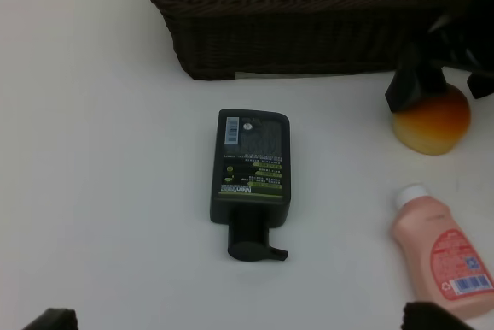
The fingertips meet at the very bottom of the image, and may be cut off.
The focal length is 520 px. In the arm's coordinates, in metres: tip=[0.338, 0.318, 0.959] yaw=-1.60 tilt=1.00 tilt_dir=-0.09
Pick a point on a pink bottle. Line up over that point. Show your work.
Pink bottle: at (451, 277)
Going straight down, the gripper lands: below the picture
Gap right in the picture ≈ 0.180 m
Gap up in the picture ≈ 0.116 m
Picture right, in the arm's axes = (cos(yaw), sin(yaw)) = (cos(-1.60), sin(-1.60)) = (-0.029, -1.000)
Picture up, in the arm's axes = (-sin(yaw), cos(yaw)) = (1.000, -0.029)
Move = gap right × picture right + gap up × picture up = 0.180 × (-0.029, -1.000) + 0.116 × (1.000, -0.029) = (0.111, -0.183) m
Target = tip + move = (0.338, 0.318) + (0.111, -0.183) = (0.449, 0.135) m
Length of the move = √(0.111² + (-0.183)²) = 0.214 m
Already lined up (within 0.02 m)? 0.214 ≥ 0.02, so no
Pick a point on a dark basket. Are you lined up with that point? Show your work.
Dark basket: at (229, 30)
Going straight down, the gripper lands: below the picture
Gap right in the picture ≈ 0.021 m
Gap up in the picture ≈ 0.343 m
Picture right, in the arm's axes = (cos(yaw), sin(yaw)) = (cos(-1.60), sin(-1.60)) = (-0.029, -1.000)
Picture up, in the arm's axes = (-sin(yaw), cos(yaw)) = (1.000, -0.029)
Move = gap right × picture right + gap up × picture up = 0.021 × (-0.029, -1.000) + 0.343 × (1.000, -0.029) = (0.342, -0.031) m
Target = tip + move = (0.338, 0.318) + (0.342, -0.031) = (0.680, 0.287) m
Length of the move = √(0.342² + (-0.031)²) = 0.343 m
Lined up (within 0.02 m)? 0.343 ≥ 0.02, so no
